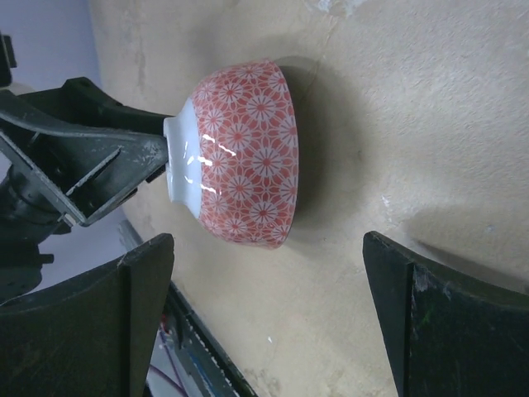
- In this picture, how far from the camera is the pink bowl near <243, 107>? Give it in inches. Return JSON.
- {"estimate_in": 6.1}
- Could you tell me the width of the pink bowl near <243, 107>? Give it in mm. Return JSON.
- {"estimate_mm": 47}
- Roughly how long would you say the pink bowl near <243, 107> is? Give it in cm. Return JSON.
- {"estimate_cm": 9.7}
